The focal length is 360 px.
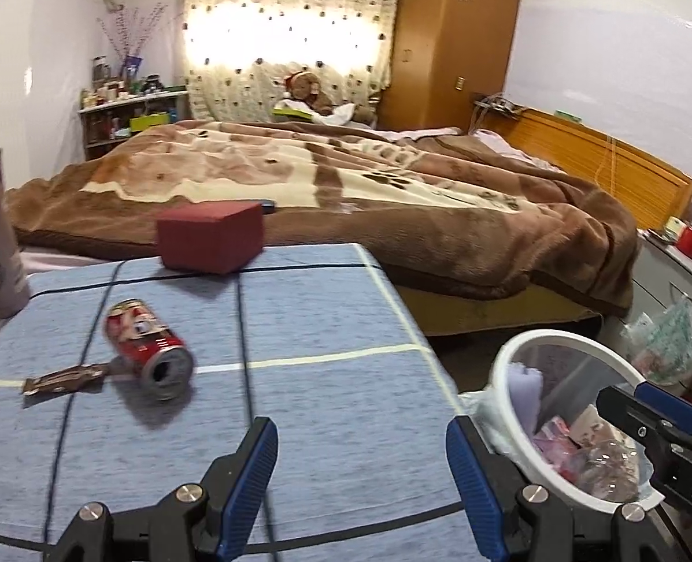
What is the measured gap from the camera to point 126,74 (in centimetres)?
182.8

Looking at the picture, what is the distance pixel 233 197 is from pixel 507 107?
67.16 inches

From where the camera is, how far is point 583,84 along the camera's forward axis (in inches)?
52.46

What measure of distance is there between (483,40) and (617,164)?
1.177 meters

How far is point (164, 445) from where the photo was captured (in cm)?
20.9

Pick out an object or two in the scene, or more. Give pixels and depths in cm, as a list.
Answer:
- brown blanket [366, 194]: 87.6 cm
- crushed red can [149, 347]: 22.8 cm
- brown wrapper [62, 382]: 22.8 cm
- blue-clothed table [308, 396]: 26.5 cm
- dark red box [213, 237]: 36.0 cm

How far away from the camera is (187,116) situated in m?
2.040

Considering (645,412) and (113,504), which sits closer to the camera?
(645,412)

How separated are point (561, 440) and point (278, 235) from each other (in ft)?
1.745

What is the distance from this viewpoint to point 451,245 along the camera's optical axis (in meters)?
0.711

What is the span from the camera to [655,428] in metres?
0.107

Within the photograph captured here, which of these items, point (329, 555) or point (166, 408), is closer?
point (329, 555)

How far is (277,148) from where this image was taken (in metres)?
1.124

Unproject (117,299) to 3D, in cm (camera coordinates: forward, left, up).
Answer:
(34.1, 25.5, -1.1)

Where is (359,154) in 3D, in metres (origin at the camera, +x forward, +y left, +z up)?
(1.239, -0.046, 0.460)

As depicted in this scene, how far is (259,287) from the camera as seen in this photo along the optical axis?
38.3cm

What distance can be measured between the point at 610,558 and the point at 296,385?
0.250 meters

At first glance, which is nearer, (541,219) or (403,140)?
(541,219)
